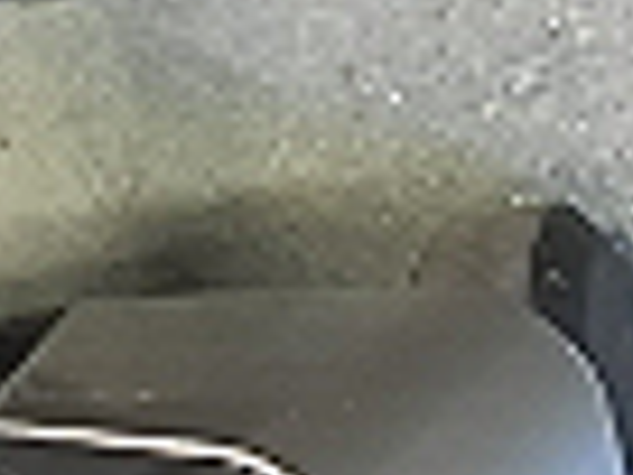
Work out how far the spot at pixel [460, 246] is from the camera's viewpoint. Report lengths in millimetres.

348 millimetres.

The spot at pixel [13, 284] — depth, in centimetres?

66.3 centimetres.

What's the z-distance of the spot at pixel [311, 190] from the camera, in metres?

0.500 metres.

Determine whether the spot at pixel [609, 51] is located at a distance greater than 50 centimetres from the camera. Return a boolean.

False

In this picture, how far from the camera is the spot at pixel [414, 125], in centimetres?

45.6 centimetres.

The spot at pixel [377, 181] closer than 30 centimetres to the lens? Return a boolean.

False

